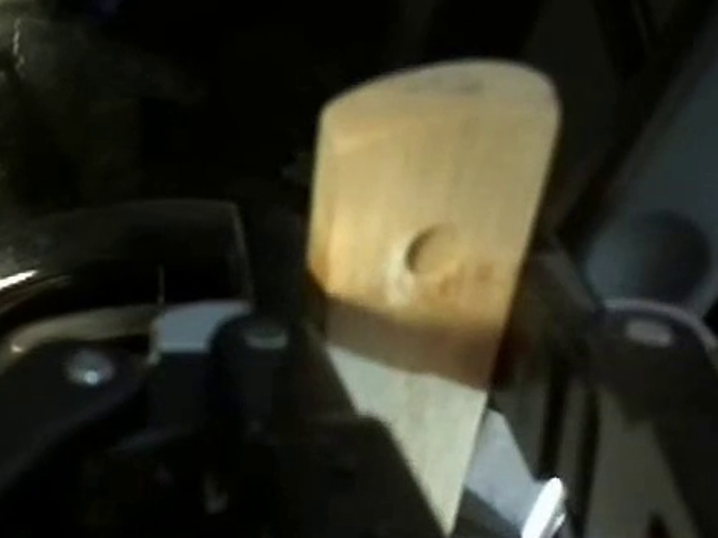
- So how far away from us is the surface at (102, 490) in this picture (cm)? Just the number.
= 11.7
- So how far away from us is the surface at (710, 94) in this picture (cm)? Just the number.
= 19.7
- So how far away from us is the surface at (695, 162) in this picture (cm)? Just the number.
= 20.1
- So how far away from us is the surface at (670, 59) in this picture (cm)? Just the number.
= 20.0
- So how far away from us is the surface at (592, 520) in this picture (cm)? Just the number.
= 13.5
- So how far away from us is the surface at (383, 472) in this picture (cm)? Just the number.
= 10.1
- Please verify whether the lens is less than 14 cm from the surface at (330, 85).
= no
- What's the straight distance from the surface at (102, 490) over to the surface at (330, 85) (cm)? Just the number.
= 18.4
